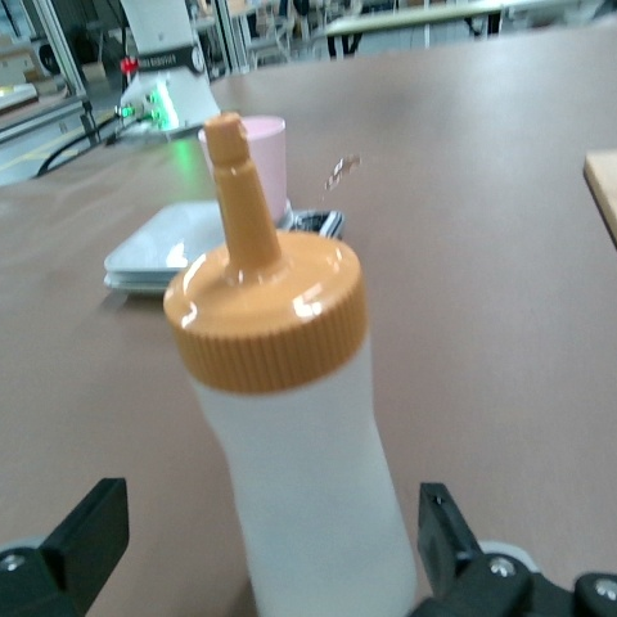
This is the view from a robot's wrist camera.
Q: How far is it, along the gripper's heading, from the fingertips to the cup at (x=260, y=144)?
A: The cup at (x=260, y=144) lies ahead of the gripper tips, along the gripper axis, by 26.2 cm.
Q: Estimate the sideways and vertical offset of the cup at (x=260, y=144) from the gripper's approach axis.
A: In the gripper's frame, pointing the fingers straight at the cup at (x=260, y=144) calls for a shift of 2.8 cm to the left and 16.6 cm up.
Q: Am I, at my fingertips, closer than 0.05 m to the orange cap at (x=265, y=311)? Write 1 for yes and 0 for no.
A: 0
